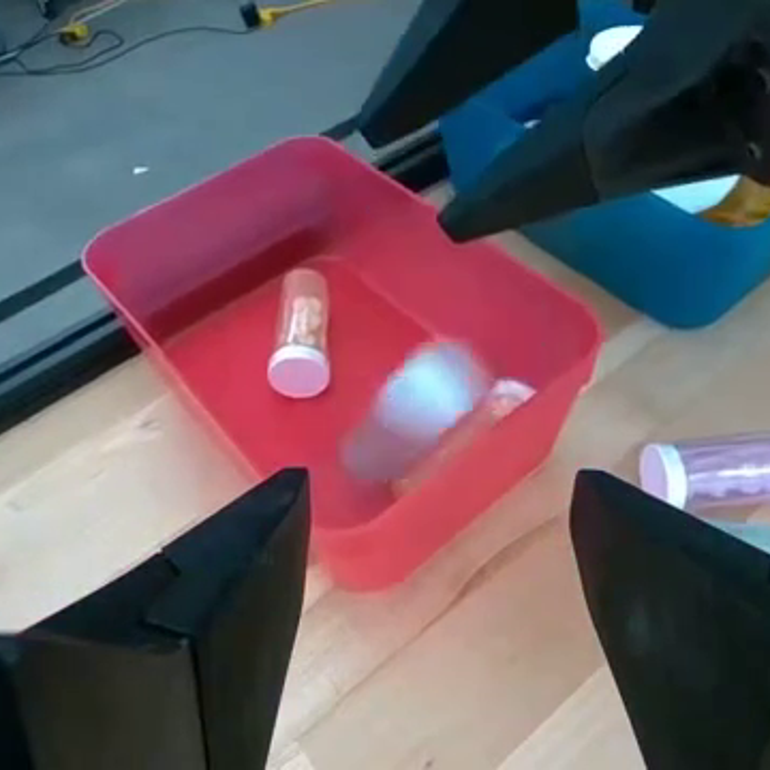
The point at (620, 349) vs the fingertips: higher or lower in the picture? In the picture, the point at (620, 349) appears higher than the fingertips.
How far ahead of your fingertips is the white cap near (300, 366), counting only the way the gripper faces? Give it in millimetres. Roughly 189 millimetres.
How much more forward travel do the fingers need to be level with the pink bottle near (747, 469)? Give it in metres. Looks like 0.129 metres.
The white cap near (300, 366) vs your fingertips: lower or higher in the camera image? The white cap near (300, 366) is higher in the camera image.
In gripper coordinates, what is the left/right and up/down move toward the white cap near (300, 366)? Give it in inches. The in-plane displacement from the gripper axis to the white cap near (300, 366) amounts to 1.7 inches to the left and 1.4 inches down.
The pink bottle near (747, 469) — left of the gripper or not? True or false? False
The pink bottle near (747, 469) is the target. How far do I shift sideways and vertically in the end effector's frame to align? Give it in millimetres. Move 124 millimetres to the right and 56 millimetres down.
